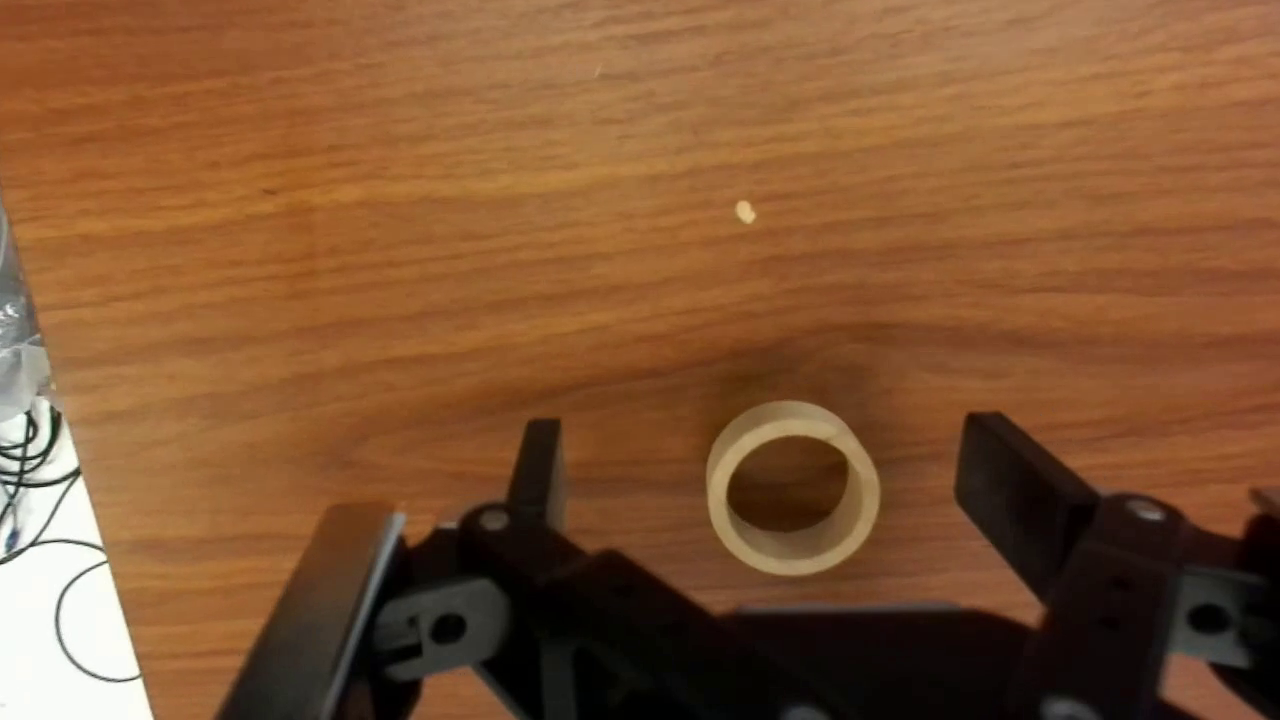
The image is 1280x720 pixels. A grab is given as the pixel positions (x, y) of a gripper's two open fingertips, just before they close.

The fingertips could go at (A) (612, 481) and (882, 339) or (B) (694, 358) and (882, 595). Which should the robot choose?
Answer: B

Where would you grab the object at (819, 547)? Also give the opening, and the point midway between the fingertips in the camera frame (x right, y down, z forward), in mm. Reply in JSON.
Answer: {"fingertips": [[668, 519], [908, 444]], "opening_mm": 62, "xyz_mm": [36, 30, 184]}

